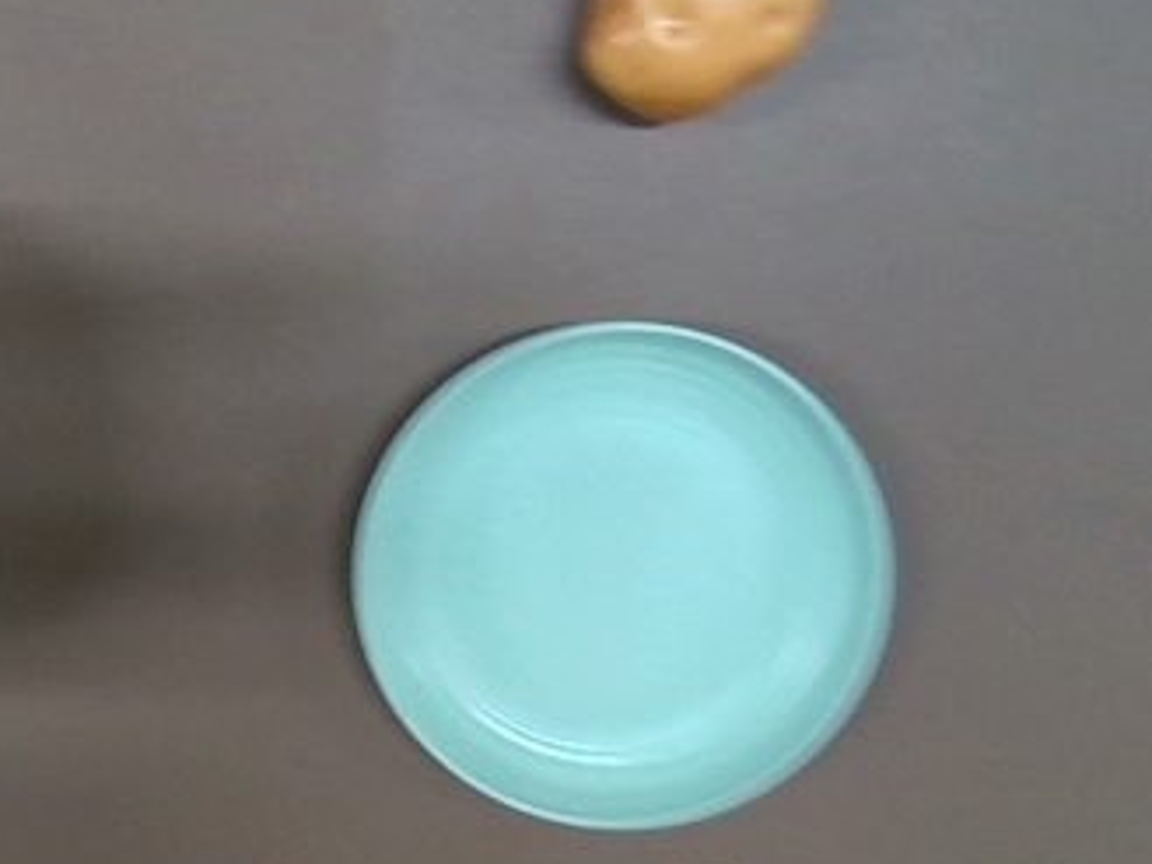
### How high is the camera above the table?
Roughly 51.8 centimeters

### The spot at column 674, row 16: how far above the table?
Roughly 5.2 centimeters

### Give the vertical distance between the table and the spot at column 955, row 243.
Roughly 0.0 centimeters

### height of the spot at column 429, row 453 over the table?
Roughly 1.7 centimeters

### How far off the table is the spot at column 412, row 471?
Roughly 1.9 centimeters

